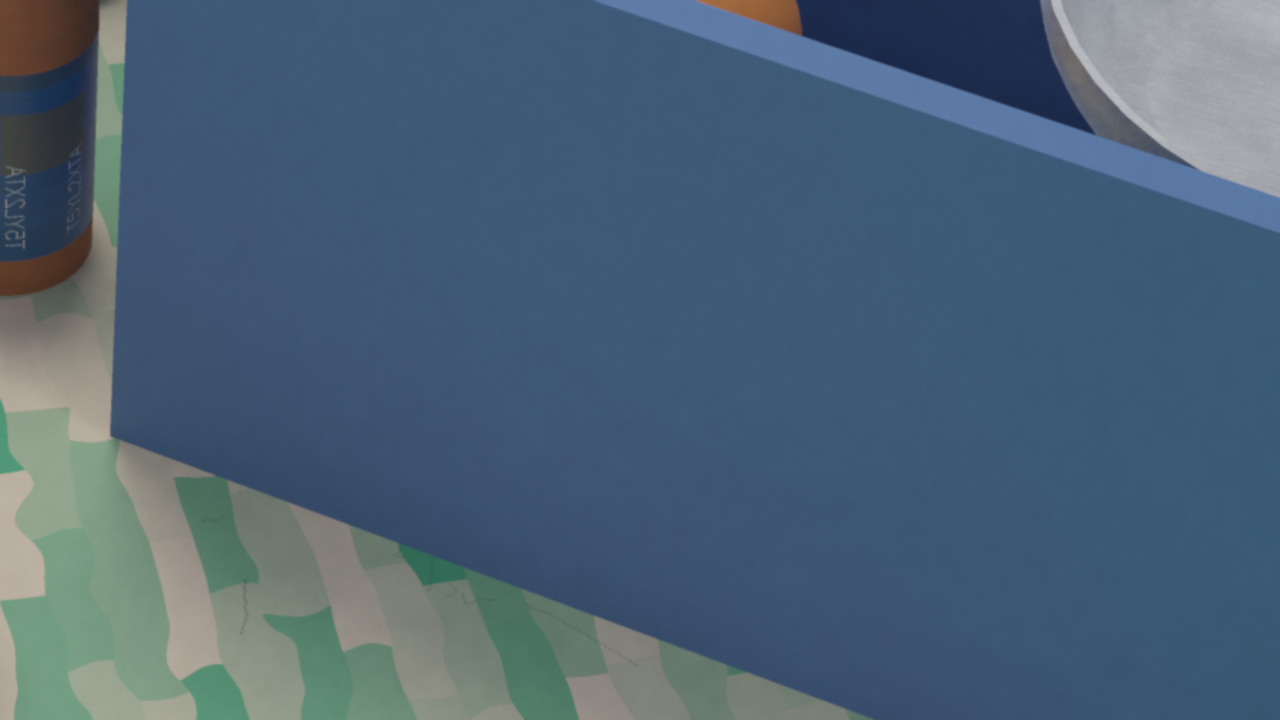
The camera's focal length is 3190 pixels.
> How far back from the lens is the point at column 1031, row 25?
111.6 cm
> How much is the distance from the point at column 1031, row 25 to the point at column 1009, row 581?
29.5 cm
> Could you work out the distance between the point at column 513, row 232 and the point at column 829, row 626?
15.3 cm
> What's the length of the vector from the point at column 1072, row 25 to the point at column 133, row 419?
30.6 cm
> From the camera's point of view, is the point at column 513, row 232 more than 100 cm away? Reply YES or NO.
NO
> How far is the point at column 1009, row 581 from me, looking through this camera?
88.4 cm
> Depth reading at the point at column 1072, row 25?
94.3 cm
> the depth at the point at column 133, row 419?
96.8 cm
